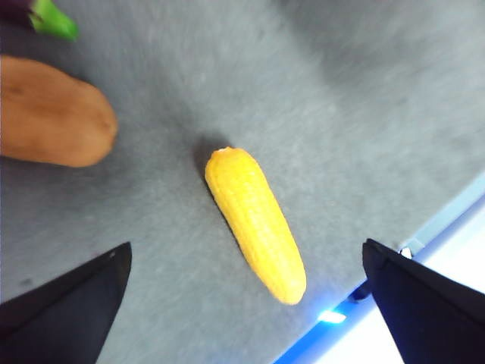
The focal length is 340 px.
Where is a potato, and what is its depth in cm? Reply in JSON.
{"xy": [53, 114], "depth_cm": 19.8}
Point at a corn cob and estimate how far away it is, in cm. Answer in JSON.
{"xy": [254, 223], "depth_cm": 25.5}
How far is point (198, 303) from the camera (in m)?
0.266
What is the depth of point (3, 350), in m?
0.072
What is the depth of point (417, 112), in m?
0.402
